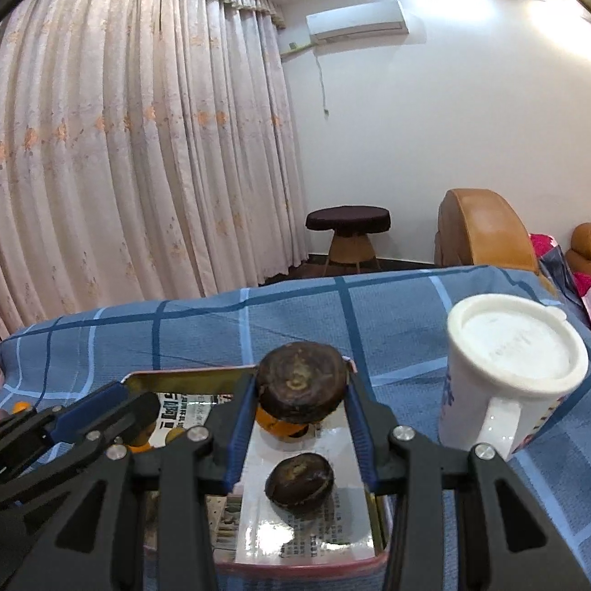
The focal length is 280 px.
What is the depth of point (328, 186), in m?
2.264
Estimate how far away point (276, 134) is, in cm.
186.4
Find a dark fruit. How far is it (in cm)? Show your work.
Pixel: (301, 388)
Endpoints: (256, 384), (346, 384)
Size in the image = 346 - 256 = 90 px
Physical size ≈ 3.5 cm
Depth = focal length * physical size / size in the image = 280 * 3.5 / 90 = 10.9 cm
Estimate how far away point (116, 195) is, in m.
0.984
